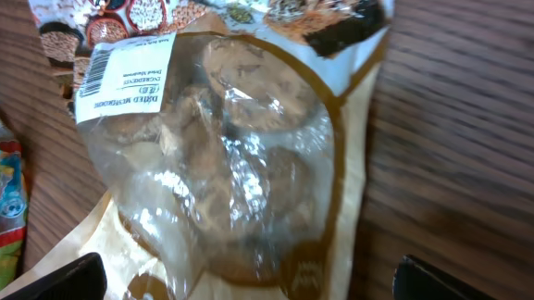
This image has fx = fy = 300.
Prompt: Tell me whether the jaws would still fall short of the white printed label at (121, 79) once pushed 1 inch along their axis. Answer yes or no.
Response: yes

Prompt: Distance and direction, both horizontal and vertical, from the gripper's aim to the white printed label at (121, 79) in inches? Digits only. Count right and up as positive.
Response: -2.0, +2.0

